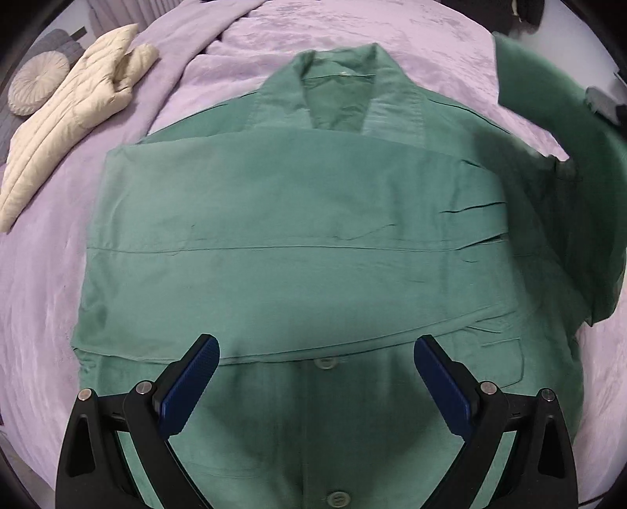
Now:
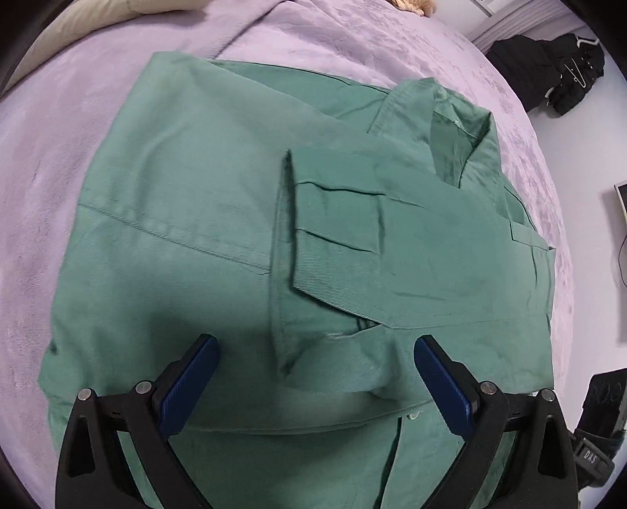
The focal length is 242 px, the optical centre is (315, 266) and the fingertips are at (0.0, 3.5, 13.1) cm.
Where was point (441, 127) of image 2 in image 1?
[322, 86]
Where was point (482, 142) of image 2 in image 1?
[376, 74]
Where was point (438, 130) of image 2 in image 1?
[319, 90]
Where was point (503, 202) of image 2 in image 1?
[435, 117]
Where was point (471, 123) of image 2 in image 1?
[362, 64]
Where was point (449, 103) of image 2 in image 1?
[329, 62]
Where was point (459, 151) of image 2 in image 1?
[350, 96]
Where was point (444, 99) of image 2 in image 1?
[323, 61]
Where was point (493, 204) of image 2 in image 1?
[419, 124]
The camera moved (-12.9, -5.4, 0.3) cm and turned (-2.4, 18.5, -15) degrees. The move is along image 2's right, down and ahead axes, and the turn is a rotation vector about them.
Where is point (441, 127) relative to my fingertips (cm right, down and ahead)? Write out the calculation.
In image 1: (322, 86)
Lens distortion: too large to triangulate
Depth by eye ≈ 18.4 cm
Right of the camera ≈ 12.5 cm
Down from the camera ≈ -13.8 cm
From the fingertips = (right, down, depth) - fingertips = (12.5, -13.8, 18.4) - (0.0, 3.5, 13.1) = (12.5, -17.3, 5.3) cm
Would closing now pinch that exact spot? no
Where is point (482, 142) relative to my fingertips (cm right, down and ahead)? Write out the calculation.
In image 1: (376, 74)
Lens distortion: too large to triangulate
Depth by eye ≈ 19.0 cm
Right of the camera ≈ 18.3 cm
Down from the camera ≈ -13.5 cm
From the fingertips = (right, down, depth) - fingertips = (18.3, -13.5, 19.0) - (0.0, 3.5, 13.1) = (18.3, -17.0, 5.9) cm
Would closing now pinch that exact spot? no
